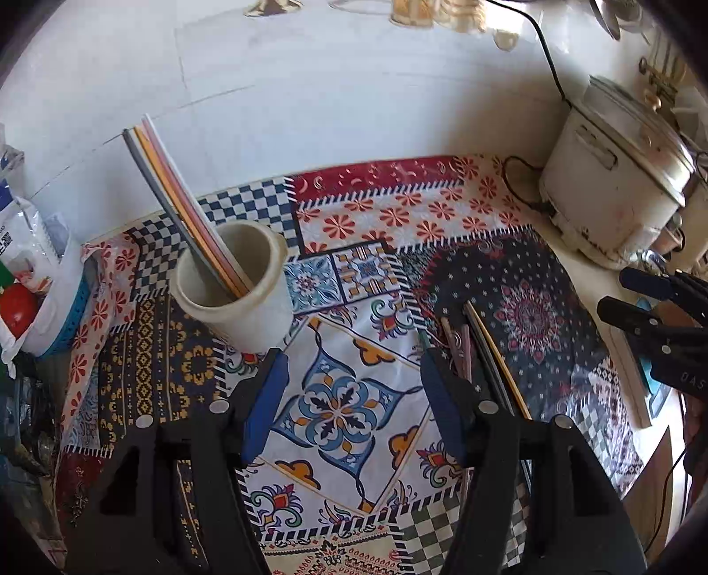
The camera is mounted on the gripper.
Query: Tell which is farther away: the spot at pixel (x=348, y=499) or the spot at pixel (x=318, y=359).
1. the spot at pixel (x=318, y=359) 2. the spot at pixel (x=348, y=499)
Result: 1
Query: Give me the range from the camera to the spot at pixel (x=394, y=343).
1. 25.6 cm 2. 17.3 cm 3. 55.5 cm 4. 37.7 cm
Result: 1
Query: how far away is the spot at pixel (x=178, y=228) from the camera in this shot
1. 32.0 cm 2. 18.1 cm
Result: 2
Query: Looking at this photo, what's the depth of the spot at pixel (x=146, y=373)?
1. 38.9 cm 2. 21.9 cm
Result: 2
Query: What depth would a depth sensor at the camera report for the spot at pixel (x=151, y=343)?
1. 53.9 cm 2. 35.9 cm 3. 81.1 cm 4. 23.8 cm
Result: 4
